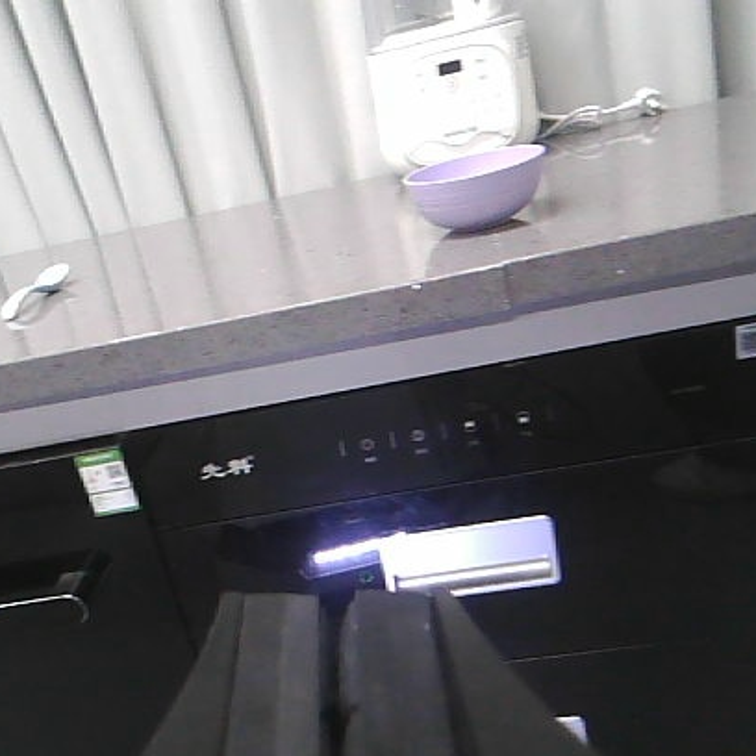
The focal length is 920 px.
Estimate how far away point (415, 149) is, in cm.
115.5
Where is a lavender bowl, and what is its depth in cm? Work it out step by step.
Location: (473, 193)
Endpoints: (418, 206), (540, 175)
Apparent span = √((540 - 418)² + (206 - 175)²) = 126 px
True span ≈ 11.3 cm
Depth = focal length × true span / apparent span = 920 × 11.3 / 126 = 82.5 cm
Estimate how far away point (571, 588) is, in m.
0.88
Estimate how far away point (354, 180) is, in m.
1.37
